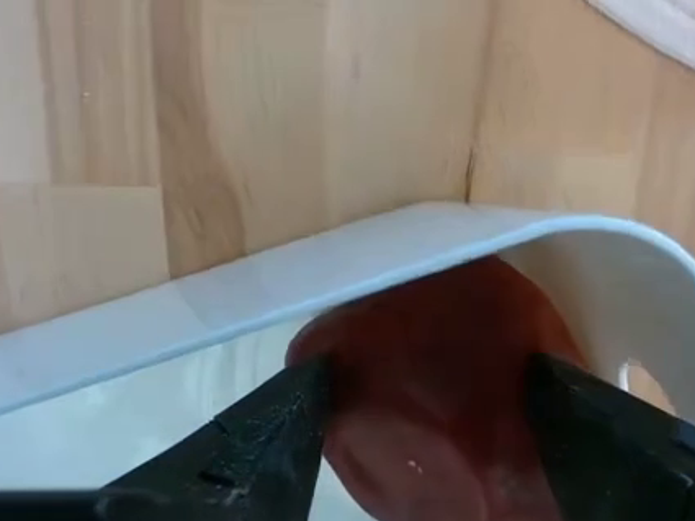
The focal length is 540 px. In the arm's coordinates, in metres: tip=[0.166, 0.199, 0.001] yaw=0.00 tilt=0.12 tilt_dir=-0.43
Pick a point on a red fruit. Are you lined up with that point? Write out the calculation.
Red fruit: pixel (430, 451)
Spot straight below the gripper: (443, 386)
Gap right in the image: about -0.004 m
Gap up in the image: about -0.007 m
Image right, in the arm's axes = (cos(yaw), sin(yaw)) = (cos(0.00), sin(0.00)) = (1.000, 0.000)
Image up, in the arm's axes = (-sin(yaw), cos(yaw)) = (0.000, 1.000)
Move = gap right * image right + gap up * image up = -0.004 * (1.000, 0.000) + (-0.007) * (0.000, 1.000) = (-0.004, -0.007) m
New position = tip + move = (0.166, 0.199) + (-0.004, -0.007) = (0.162, 0.192) m
Distance to move = sqrt((-0.004)^2 + (-0.007)^2) = 0.008 m
Lined up (within 0.02 m)? 0.008 < 0.02, so yes
